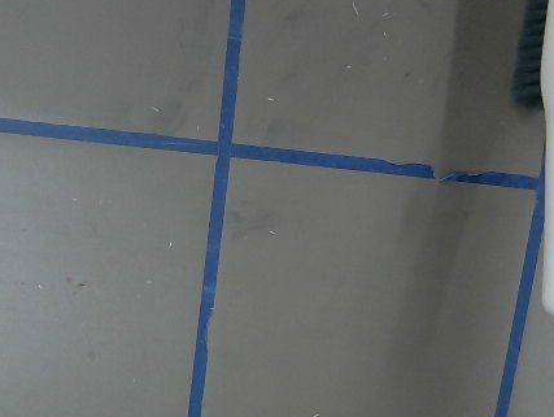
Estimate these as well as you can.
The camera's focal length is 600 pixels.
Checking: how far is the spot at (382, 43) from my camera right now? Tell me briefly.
42.8 centimeters or so.
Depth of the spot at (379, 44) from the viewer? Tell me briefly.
Roughly 42.7 centimeters from the viewpoint.
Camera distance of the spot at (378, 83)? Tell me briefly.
Around 43.1 centimeters.
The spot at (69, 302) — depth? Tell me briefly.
Looks like 43.3 centimeters.
